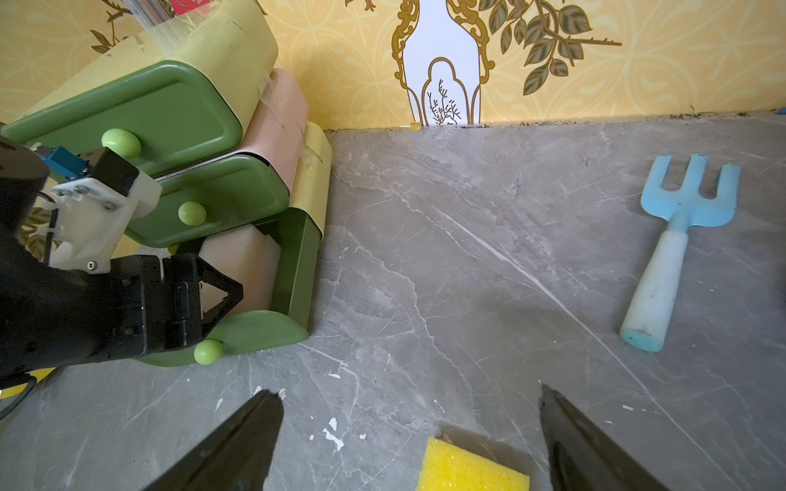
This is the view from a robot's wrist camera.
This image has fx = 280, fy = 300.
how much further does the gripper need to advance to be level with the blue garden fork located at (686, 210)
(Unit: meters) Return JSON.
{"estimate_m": 0.173}
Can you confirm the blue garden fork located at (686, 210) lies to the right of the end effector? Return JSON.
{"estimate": true}
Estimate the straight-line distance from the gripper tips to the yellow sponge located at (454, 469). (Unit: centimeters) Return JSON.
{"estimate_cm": 13.9}
